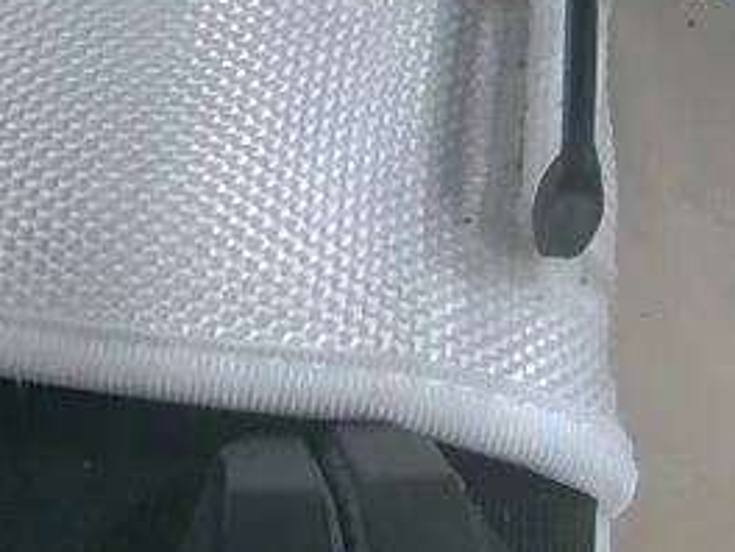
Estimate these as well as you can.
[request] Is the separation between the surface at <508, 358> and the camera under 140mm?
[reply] Yes
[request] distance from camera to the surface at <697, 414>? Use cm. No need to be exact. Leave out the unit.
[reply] 14
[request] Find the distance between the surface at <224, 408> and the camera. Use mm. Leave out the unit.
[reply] 96
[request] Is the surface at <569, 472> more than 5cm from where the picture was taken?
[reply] Yes
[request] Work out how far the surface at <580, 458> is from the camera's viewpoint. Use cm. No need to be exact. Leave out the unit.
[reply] 10
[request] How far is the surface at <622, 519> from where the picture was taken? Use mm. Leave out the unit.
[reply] 125
